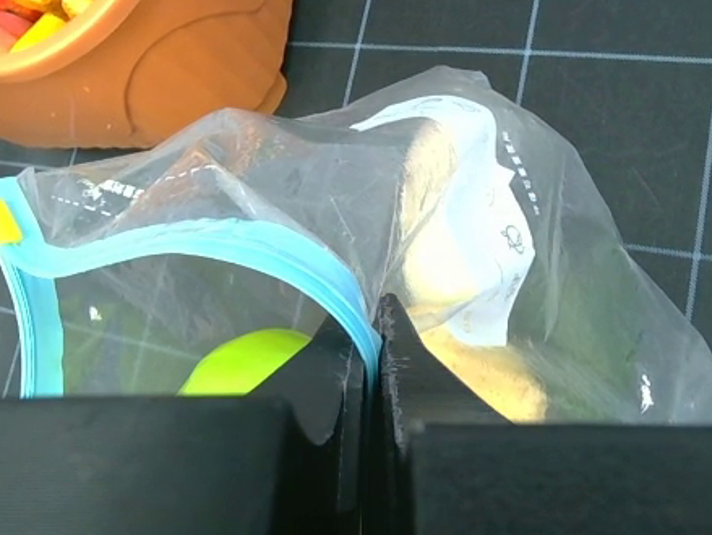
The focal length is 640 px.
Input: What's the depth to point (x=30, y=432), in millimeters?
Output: 34 millimeters
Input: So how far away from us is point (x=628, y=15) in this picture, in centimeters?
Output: 34.8 centimeters
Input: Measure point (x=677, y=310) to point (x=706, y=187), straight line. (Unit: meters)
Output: 0.067 meters
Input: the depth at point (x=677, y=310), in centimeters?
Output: 31.5 centimeters
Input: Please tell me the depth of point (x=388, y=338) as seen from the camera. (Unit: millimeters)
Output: 112 millimeters
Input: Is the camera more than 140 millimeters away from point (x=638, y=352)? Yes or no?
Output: yes
